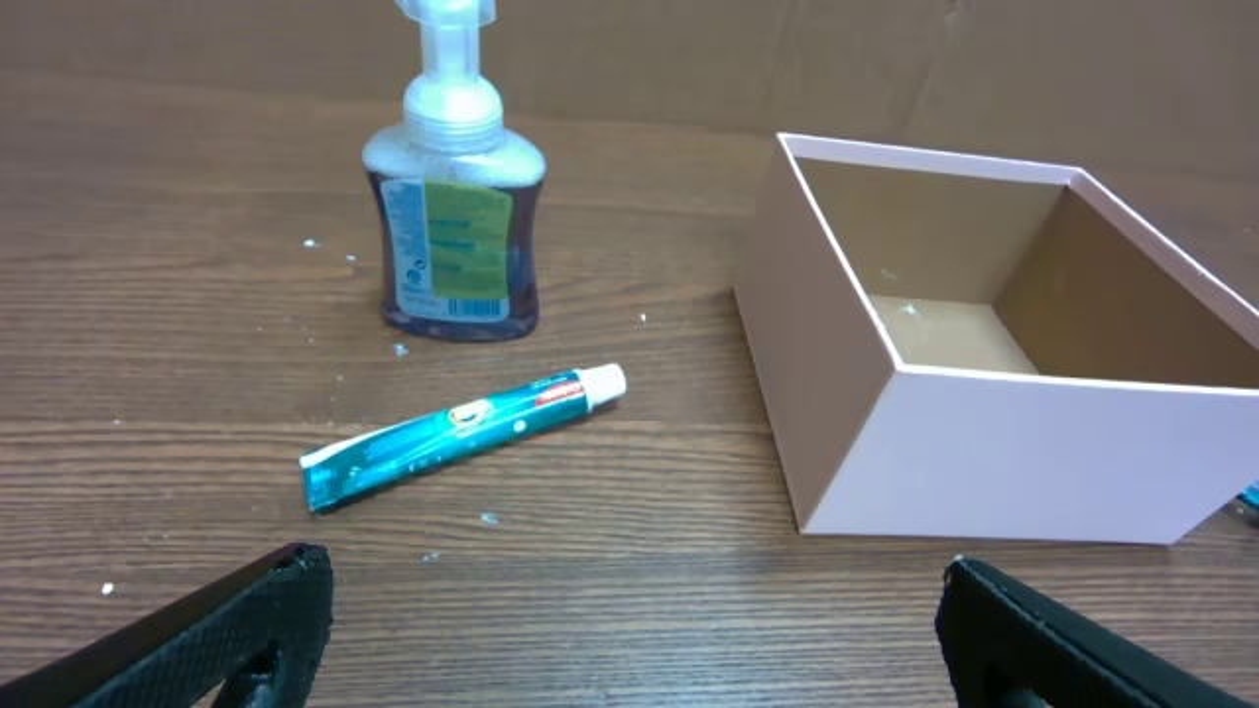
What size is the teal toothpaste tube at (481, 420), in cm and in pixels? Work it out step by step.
Actual span ≈ 14.5 cm
Edges: (305, 486), (619, 370)
Span in the image = sqrt((619 - 305)^2 + (486 - 370)^2) = 335 px
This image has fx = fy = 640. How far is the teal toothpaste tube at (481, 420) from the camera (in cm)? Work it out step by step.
Depth = focal length * actual span / span in the image = 640 * 14.5 / 335 = 27.7 cm
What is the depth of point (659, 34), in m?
0.55
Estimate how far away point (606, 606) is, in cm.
24.5
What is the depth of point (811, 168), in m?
0.36
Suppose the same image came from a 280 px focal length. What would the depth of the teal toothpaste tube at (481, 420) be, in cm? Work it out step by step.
Depth = focal length * actual span / span in the image = 280 * 14.5 / 335 = 12.1 cm
